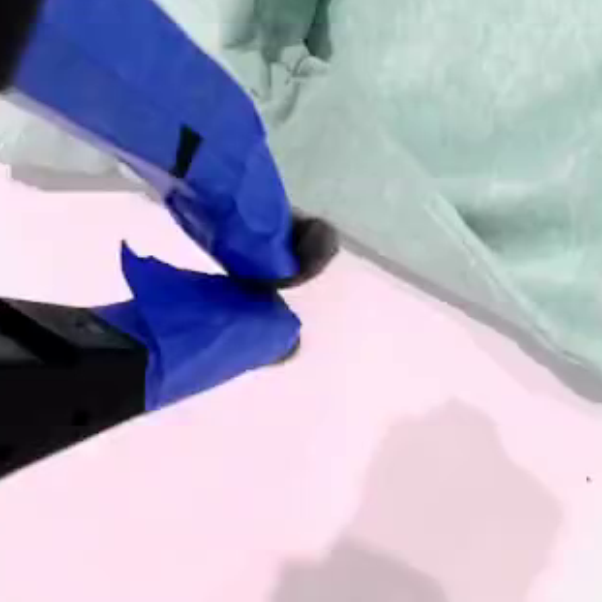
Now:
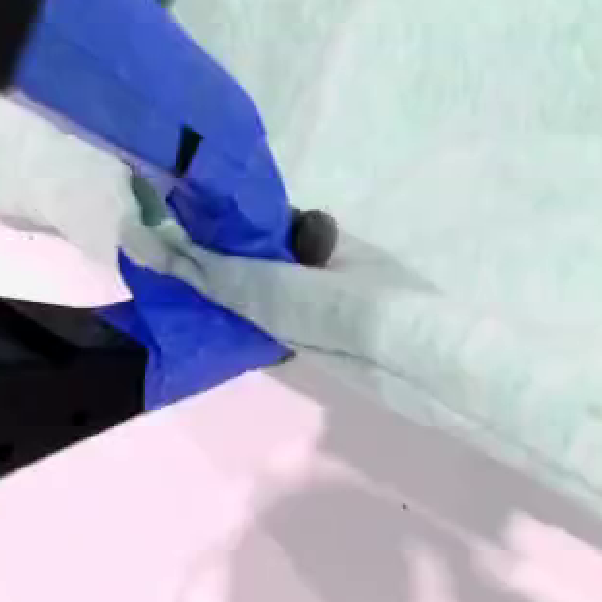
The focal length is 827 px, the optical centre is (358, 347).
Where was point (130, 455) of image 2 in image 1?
[299, 444]
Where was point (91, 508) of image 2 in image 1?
[257, 495]
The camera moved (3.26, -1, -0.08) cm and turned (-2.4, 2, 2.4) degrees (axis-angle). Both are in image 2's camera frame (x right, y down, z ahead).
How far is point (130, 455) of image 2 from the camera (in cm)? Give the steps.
In image 1: (299, 444)
Lens distortion: too large to triangulate
Depth by eye ≈ 18.9 cm
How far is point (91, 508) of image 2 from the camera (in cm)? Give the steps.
In image 1: (257, 495)
Lens distortion: too large to triangulate
Depth by eye ≈ 19.2 cm
